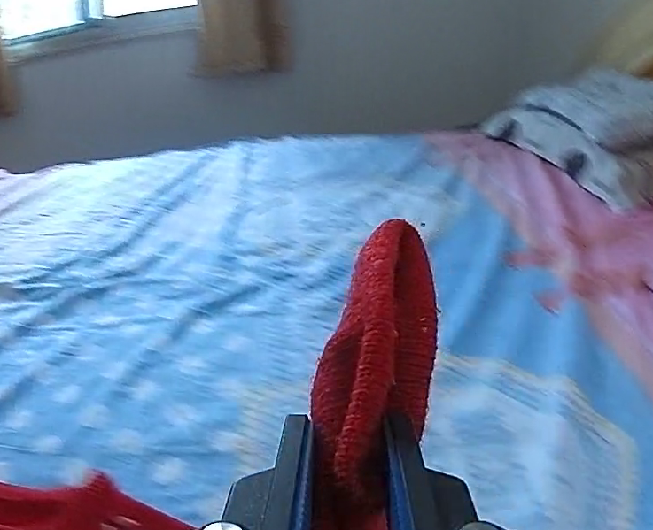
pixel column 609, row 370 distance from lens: 0.491m.
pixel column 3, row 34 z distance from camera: 1.817m.
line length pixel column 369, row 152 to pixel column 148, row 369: 0.815m.
